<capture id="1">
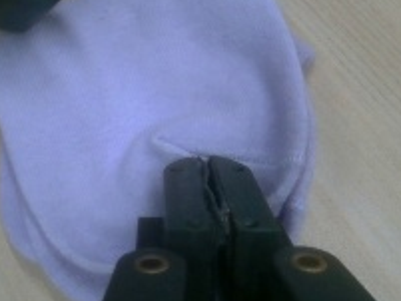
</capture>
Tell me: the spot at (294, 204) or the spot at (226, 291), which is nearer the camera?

The spot at (226, 291)

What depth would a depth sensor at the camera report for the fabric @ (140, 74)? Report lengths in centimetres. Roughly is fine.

Approximately 11 cm

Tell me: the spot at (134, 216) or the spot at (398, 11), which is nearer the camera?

The spot at (134, 216)

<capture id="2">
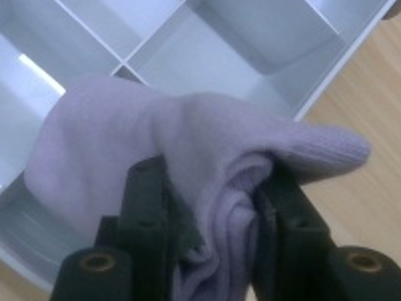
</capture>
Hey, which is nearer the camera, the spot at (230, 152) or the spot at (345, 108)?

The spot at (230, 152)

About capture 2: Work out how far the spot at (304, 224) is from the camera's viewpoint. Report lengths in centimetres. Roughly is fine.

Approximately 7 cm

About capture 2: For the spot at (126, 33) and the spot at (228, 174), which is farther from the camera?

The spot at (126, 33)

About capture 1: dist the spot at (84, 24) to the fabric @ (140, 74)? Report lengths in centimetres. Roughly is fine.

Approximately 4 cm

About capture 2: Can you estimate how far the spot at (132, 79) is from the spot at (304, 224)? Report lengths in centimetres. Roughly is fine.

Approximately 11 cm

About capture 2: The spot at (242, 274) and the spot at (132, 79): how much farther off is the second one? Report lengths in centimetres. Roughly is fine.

Approximately 8 cm

